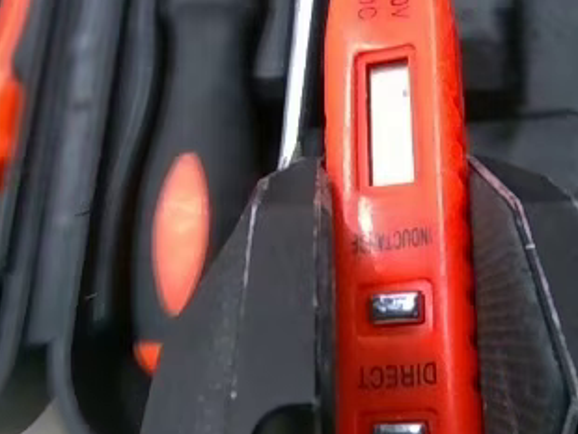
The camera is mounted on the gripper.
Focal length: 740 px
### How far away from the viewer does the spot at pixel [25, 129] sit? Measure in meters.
It's 0.171 m away.

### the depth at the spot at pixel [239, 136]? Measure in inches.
Approximately 6.4 in.

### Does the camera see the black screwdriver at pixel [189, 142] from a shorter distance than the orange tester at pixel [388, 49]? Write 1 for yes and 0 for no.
0

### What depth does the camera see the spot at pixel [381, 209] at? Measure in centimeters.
About 8.7 cm.

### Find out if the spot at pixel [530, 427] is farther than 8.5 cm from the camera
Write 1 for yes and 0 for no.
0

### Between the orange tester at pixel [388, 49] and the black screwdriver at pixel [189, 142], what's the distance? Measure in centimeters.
Straight line: 7.6 cm.

